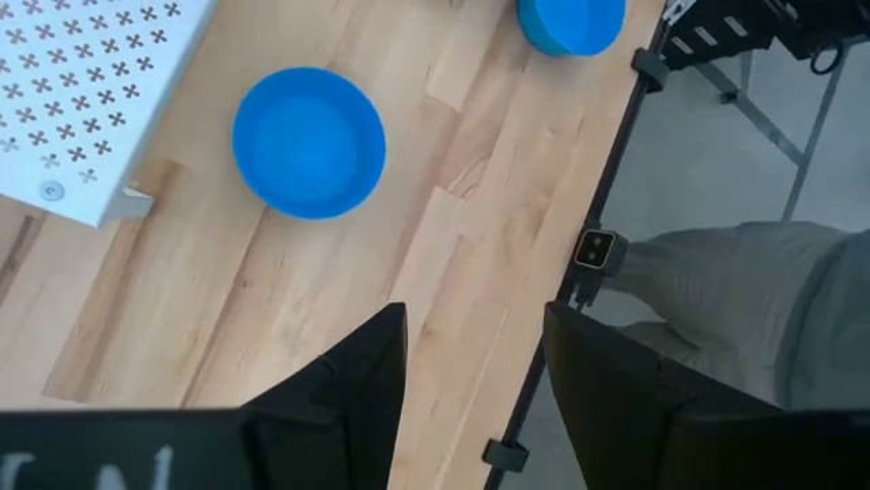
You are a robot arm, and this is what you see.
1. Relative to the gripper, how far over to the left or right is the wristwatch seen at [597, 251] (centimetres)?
To line the gripper up with the wristwatch seen at [597, 251], it needs to move 16.8 cm to the right.
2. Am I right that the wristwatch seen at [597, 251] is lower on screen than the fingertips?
No.
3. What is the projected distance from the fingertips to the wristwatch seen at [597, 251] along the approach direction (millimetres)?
Looking down the gripper's axis, the fingertips are behind the wristwatch seen at [597, 251] by 370 mm.
